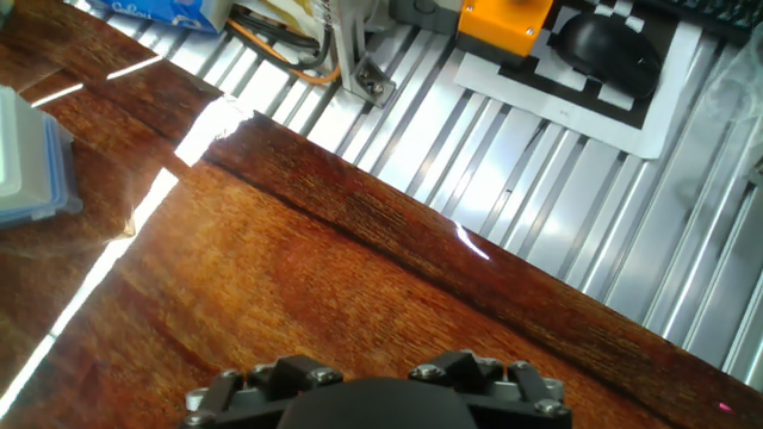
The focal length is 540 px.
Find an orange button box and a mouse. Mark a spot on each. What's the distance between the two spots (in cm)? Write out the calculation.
Orange button box: pixel (507, 19), depth ≈ 48.5 cm
Mouse: pixel (608, 43), depth ≈ 51.3 cm
Offset across the image ≈ 10.3 cm
Depth offset = 51.3 - 48.5 = 2.8 cm
Straight-line distance = √(offset across the image² + depth offset²) = √(10.3² + 2.8²) = 10.7 cm
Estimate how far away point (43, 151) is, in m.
0.46
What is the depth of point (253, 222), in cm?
50.3
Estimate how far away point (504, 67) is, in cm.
54.3
